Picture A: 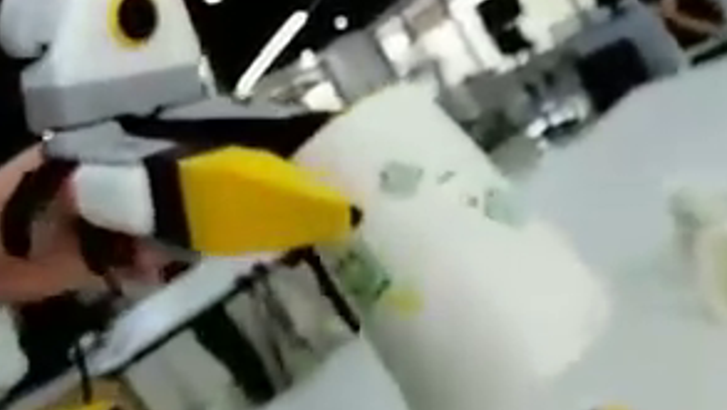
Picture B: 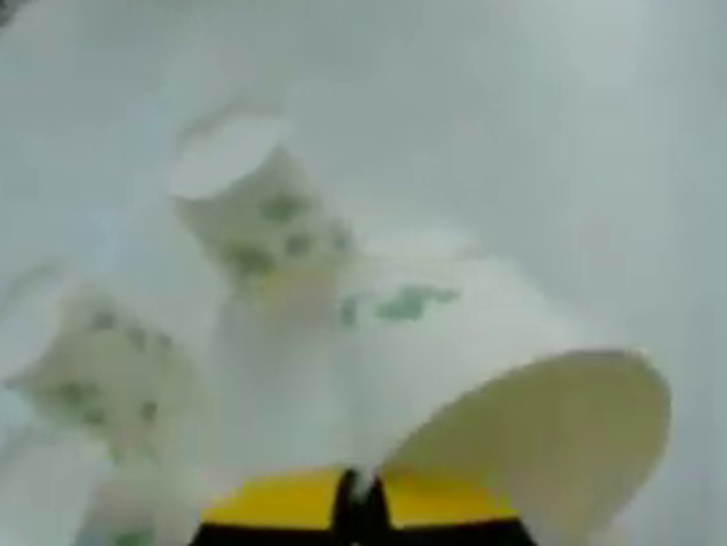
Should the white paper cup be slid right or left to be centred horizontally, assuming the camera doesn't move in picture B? right
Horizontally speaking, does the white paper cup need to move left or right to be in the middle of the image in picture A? left
